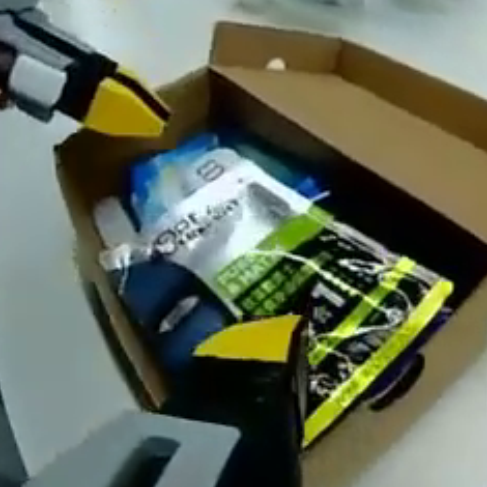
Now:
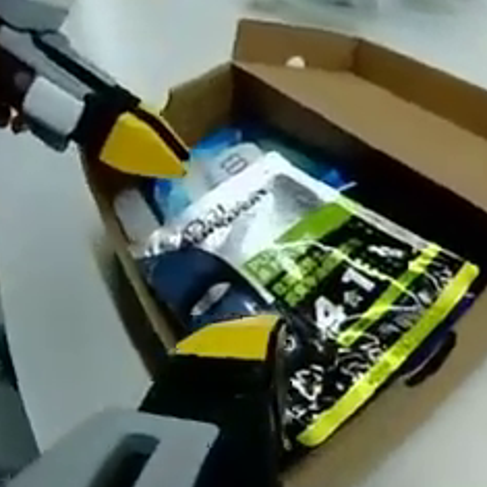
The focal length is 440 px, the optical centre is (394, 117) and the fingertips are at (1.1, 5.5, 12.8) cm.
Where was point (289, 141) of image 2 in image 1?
[265, 148]
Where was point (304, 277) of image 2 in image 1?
[273, 292]
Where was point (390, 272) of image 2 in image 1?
[361, 287]
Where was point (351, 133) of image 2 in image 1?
[325, 142]
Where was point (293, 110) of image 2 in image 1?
[269, 117]
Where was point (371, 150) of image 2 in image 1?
[346, 159]
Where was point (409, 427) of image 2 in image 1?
[378, 450]
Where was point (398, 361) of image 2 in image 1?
[367, 382]
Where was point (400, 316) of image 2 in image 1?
[370, 334]
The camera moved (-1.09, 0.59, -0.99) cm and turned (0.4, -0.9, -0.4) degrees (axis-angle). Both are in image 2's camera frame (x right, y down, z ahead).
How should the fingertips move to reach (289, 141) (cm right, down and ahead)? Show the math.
Match in image 1: (265, 148)
Lens distortion: too large to triangulate
Depth ~ 32.7 cm
Right of the camera ~ -8.0 cm
Down from the camera ~ 1.9 cm
From the fingertips = (right, down, depth) - fingertips = (-8.0, 1.9, 32.7) - (1.1, 5.5, 12.8) = (-9.1, -3.6, 19.9) cm
Is that point where the fingertips would close? no
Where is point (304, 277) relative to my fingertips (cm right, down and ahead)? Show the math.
Match in image 1: (273, 292)
Lens distortion: too large to triangulate
Depth ~ 20.0 cm
Right of the camera ~ -4.4 cm
Down from the camera ~ 7.8 cm
From the fingertips = (right, down, depth) - fingertips = (-4.4, 7.8, 20.0) - (1.1, 5.5, 12.8) = (-5.5, 2.3, 7.2) cm
Is that point where the fingertips would close? no
